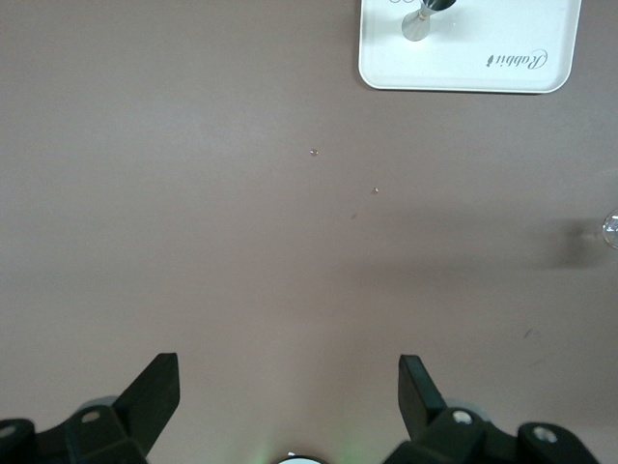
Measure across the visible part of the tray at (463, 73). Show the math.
Real span ≈ 31.4 cm
Edges: (358, 46), (574, 46)
Span in pixels = 574 - 358 = 216 px
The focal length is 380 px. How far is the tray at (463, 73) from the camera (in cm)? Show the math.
Distance from the camera = focal length × real span / span in pixels = 380 × 31.4 / 216 = 55.2 cm
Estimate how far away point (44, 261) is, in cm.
62.6
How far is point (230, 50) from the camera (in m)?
0.56
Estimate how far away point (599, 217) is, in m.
0.59
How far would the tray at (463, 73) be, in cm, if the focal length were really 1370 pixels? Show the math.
Distance from the camera = focal length × real span / span in pixels = 1370 × 31.4 / 216 = 199.2 cm
